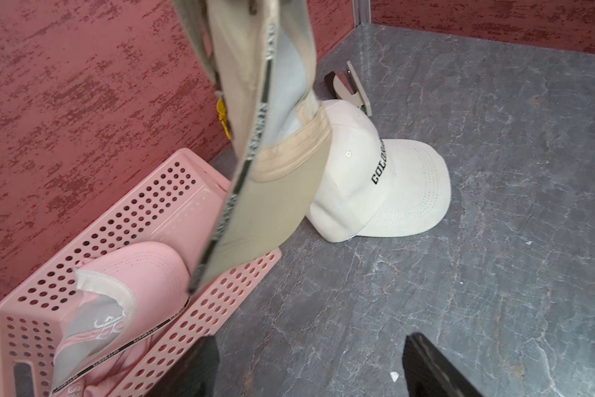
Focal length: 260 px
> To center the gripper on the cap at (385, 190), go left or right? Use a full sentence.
From the hand's current position, the cap at (385, 190) is to the right.
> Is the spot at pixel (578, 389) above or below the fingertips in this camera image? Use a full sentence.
The spot at pixel (578, 389) appears below the fingertips in the camera image.
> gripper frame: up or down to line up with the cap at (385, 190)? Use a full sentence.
For pointing at the cap at (385, 190), the required vertical shift in the tool frame is down.
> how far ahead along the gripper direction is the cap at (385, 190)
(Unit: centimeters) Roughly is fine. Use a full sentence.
Only counting the approach direction, the cap at (385, 190) is forward of the fingertip plane by 27 cm.
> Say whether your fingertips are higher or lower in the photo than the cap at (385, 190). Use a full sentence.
The fingertips are lower in the photo.
